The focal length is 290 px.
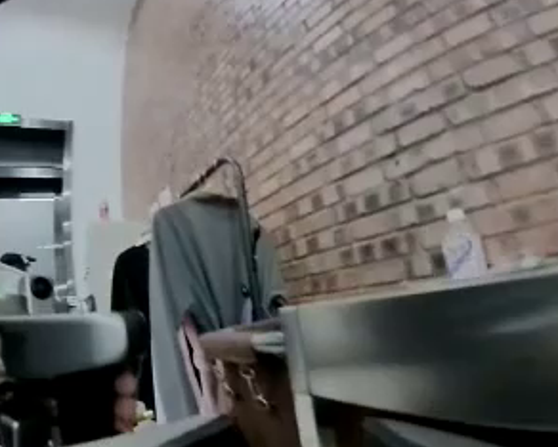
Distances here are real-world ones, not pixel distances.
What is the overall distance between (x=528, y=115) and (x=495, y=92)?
0.274ft

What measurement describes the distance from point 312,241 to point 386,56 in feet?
1.808

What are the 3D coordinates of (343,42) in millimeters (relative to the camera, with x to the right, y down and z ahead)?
(179, -542, 800)

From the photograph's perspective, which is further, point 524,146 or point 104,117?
point 104,117

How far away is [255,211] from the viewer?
108.5 cm

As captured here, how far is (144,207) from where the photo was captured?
7.251ft

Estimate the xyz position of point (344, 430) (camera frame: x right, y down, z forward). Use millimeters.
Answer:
(56, 178, 204)

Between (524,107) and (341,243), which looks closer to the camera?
(524,107)

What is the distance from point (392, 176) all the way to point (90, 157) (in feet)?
10.225

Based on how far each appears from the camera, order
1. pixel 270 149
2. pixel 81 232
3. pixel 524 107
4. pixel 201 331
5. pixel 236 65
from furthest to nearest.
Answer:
pixel 81 232 → pixel 236 65 → pixel 270 149 → pixel 201 331 → pixel 524 107

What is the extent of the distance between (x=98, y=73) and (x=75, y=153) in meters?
1.079

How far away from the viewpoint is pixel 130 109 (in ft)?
8.917

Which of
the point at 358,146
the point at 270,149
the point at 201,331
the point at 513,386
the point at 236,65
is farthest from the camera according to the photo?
the point at 236,65

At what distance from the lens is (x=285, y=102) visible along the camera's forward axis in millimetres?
981

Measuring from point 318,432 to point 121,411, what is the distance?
0.536 feet

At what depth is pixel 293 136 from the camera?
0.945m

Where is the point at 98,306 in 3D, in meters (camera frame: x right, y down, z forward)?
(-1.213, 0.510, 1.703)

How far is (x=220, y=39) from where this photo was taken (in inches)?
54.33

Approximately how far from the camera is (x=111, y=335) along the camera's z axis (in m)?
0.121

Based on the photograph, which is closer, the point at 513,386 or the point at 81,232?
the point at 513,386

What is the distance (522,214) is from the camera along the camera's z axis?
0.446 m

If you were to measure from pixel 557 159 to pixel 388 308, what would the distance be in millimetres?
533

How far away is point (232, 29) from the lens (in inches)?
51.13
